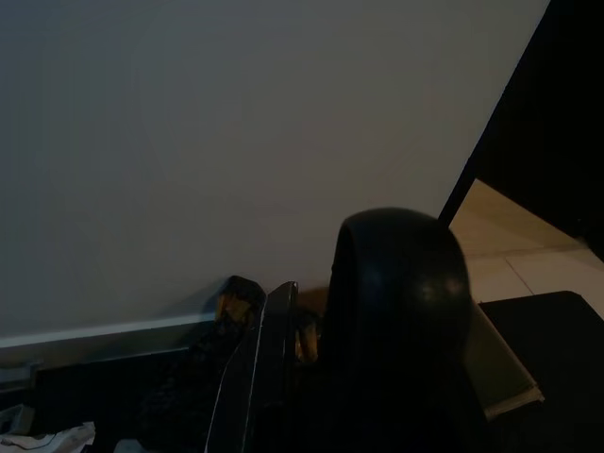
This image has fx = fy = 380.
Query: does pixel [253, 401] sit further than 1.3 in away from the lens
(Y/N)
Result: Y
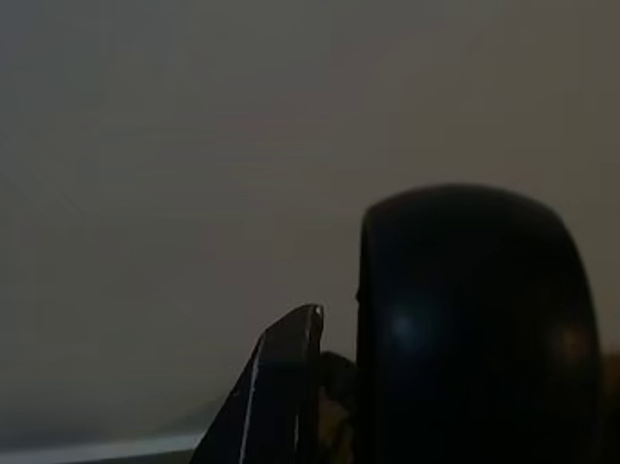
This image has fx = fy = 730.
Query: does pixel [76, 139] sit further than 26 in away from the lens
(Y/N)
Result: N
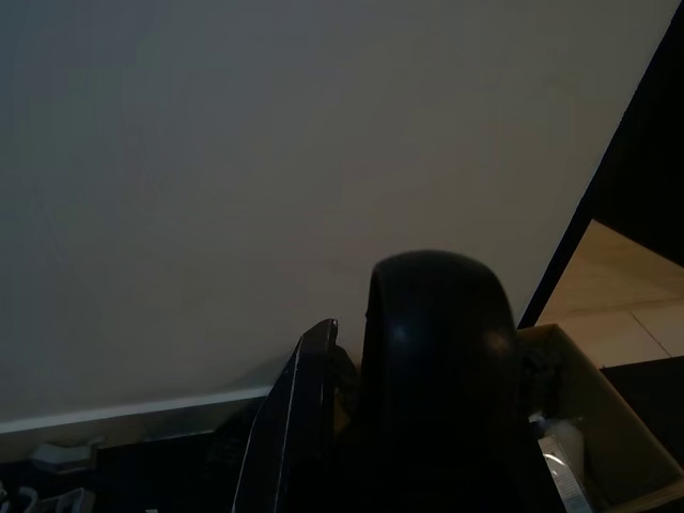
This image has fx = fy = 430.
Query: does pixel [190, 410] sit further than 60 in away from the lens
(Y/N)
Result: N
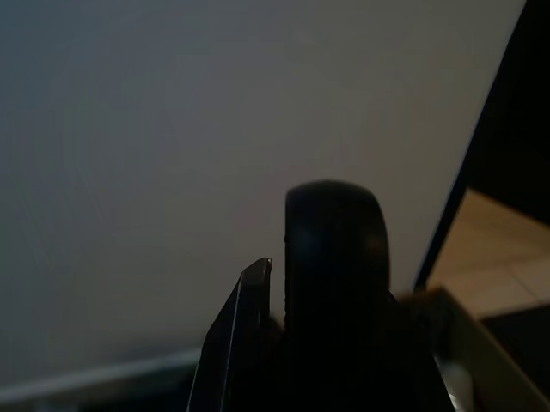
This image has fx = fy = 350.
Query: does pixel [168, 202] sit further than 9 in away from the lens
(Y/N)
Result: Y
